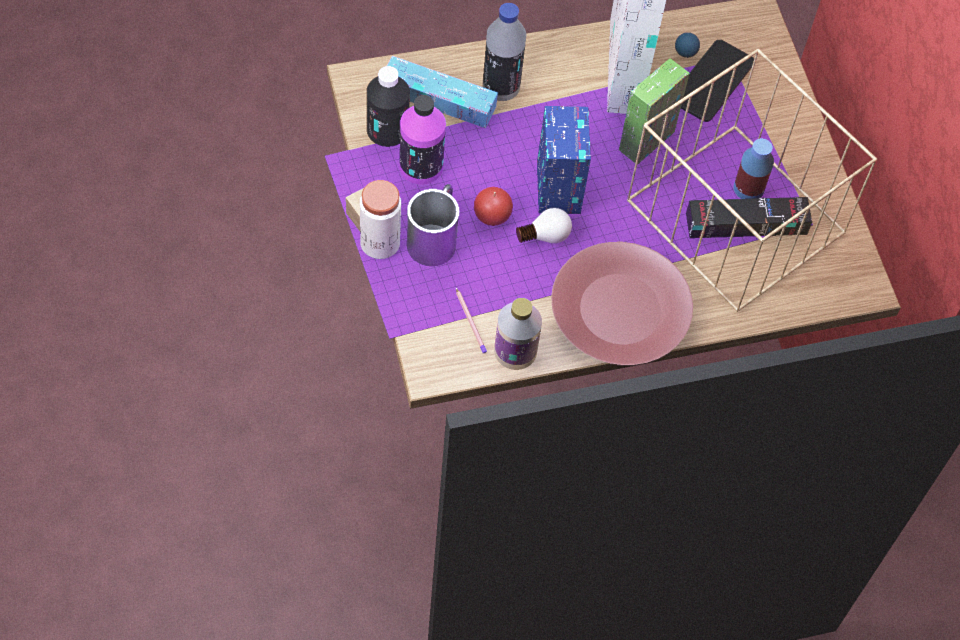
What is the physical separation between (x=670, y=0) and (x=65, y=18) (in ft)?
4.457

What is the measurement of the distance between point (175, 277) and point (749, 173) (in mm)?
1375

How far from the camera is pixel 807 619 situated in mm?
3251

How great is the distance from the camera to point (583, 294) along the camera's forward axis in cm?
272.6

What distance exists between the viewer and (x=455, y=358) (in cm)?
266.6

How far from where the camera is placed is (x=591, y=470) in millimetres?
2409

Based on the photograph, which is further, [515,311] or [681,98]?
[681,98]

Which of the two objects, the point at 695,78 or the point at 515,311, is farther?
the point at 695,78

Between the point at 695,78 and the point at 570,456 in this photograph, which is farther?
the point at 695,78

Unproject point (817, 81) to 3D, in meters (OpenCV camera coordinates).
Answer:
(0.601, -0.425, 3.196)

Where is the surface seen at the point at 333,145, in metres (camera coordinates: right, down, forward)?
(-0.314, -0.374, 3.843)

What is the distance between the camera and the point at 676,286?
2726 mm

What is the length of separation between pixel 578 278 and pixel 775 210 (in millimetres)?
329

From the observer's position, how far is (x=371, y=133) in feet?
9.295

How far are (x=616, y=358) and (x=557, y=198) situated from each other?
278 millimetres

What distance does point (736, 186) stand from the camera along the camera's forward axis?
2.824 metres

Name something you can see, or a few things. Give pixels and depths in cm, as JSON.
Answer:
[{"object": "pencil", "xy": [471, 321], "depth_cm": 268.9}]

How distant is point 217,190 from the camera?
12.373 ft
